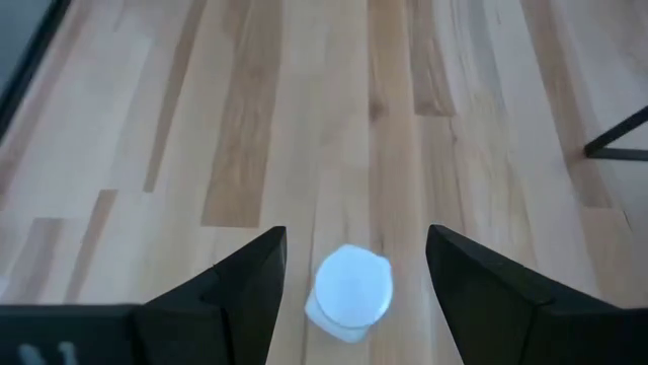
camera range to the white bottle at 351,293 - 162mm
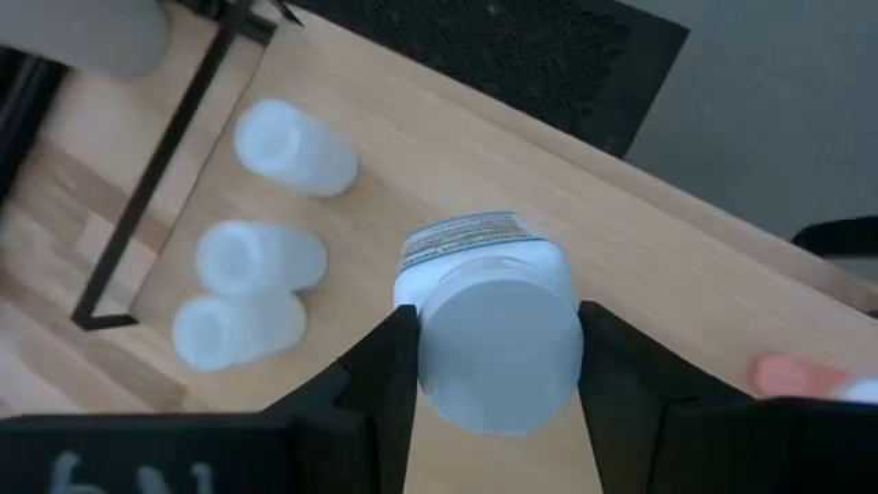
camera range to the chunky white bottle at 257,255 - 184mm
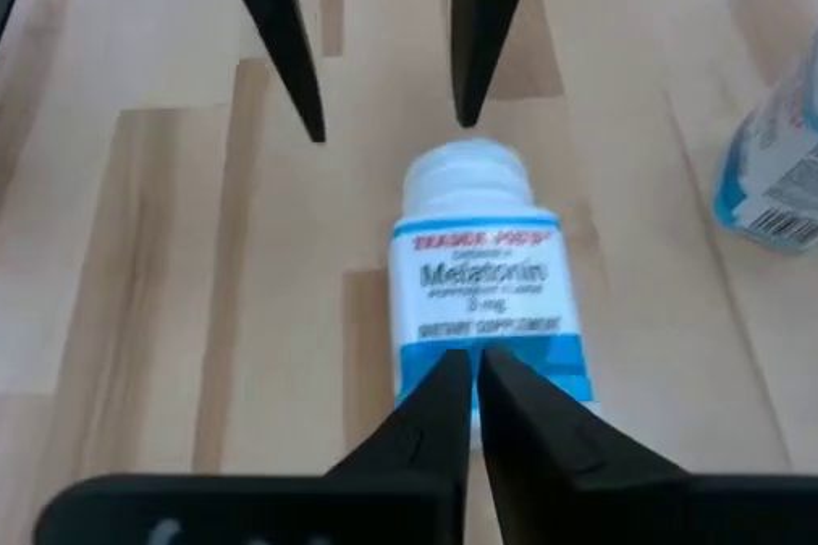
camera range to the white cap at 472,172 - 151mm
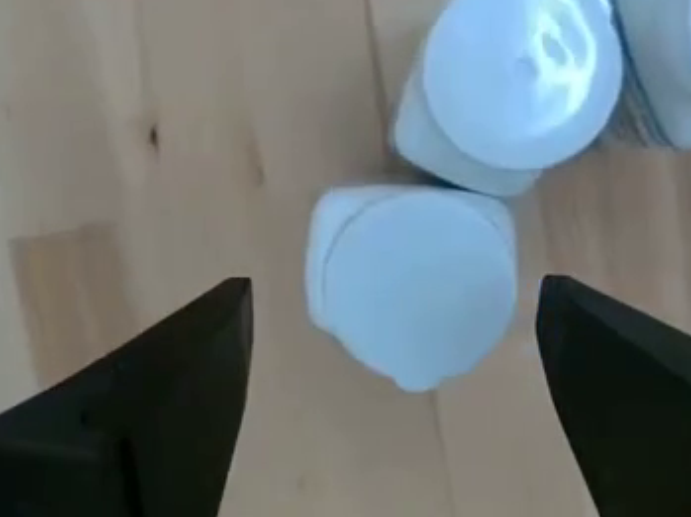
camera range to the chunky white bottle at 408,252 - 124mm
